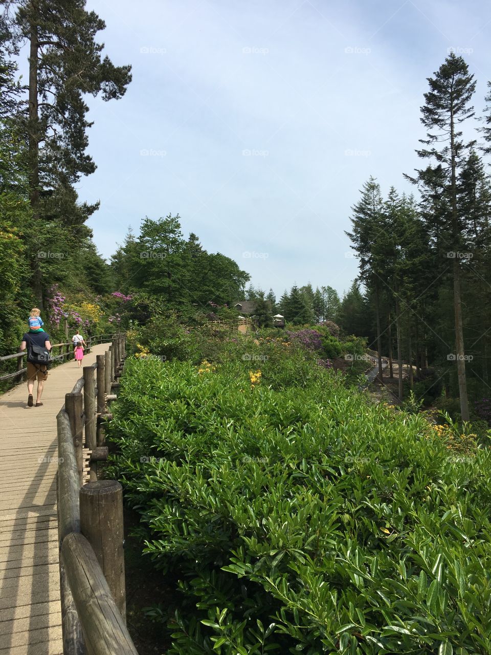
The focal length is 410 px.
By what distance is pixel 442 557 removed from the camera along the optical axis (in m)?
1.81

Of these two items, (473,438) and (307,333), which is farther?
(307,333)

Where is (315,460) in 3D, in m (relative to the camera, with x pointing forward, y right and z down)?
(3.28, 0.56, 1.06)

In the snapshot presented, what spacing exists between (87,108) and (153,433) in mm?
18444

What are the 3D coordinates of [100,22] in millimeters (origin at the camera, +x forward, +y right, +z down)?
(17500, -6164, -12970)

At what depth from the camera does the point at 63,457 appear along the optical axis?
3066 millimetres

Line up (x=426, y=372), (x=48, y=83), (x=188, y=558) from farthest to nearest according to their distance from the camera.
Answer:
(x=426, y=372)
(x=48, y=83)
(x=188, y=558)

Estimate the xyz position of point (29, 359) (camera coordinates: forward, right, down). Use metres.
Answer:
(8.50, -4.46, 0.66)

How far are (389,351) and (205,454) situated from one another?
4267cm

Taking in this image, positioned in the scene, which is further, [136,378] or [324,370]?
[324,370]

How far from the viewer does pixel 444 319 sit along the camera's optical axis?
30.8m

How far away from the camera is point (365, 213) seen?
134ft

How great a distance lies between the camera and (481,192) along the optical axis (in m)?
22.4

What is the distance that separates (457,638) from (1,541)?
3.88 metres

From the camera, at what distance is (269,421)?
4305 millimetres

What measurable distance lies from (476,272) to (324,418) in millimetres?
22068

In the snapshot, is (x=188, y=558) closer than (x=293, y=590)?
No

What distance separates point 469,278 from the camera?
2380 centimetres

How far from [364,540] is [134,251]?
4257 centimetres

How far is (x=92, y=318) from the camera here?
31.7 metres

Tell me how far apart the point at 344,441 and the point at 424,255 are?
26795 millimetres

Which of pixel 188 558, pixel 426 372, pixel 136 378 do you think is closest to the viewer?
pixel 188 558

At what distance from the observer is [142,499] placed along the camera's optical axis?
3930 millimetres
